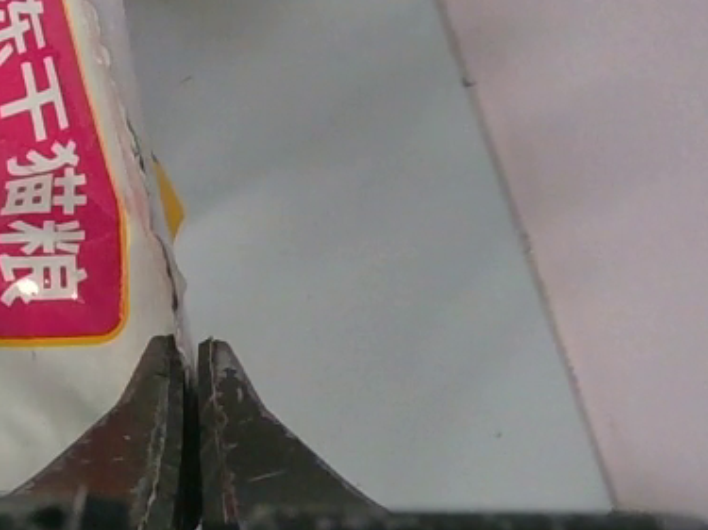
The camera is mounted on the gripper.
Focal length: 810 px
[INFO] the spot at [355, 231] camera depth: 0.547 m.
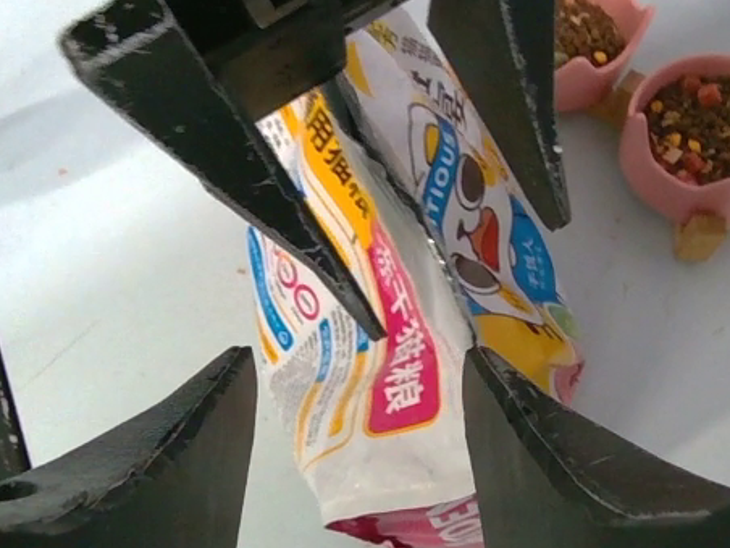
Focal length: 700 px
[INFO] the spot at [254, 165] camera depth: 0.167 m.
